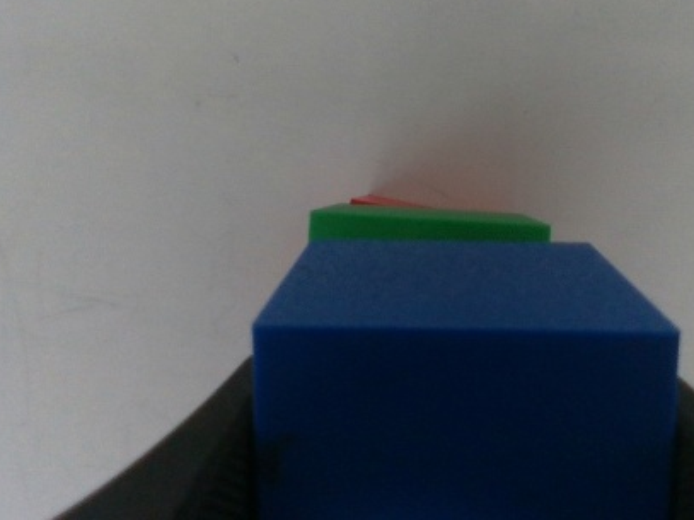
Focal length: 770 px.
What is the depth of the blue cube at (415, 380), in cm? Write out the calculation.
Physical span: about 5.6 cm
Opposite edges: (254, 380), (676, 380)
Span in pixels = 676 - 254 = 422 px
Depth = focal length * physical span / span in pixels = 770 * 5.6 / 422 = 10.2 cm
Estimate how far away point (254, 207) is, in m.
0.253
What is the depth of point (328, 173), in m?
0.252
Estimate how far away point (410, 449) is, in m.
0.101
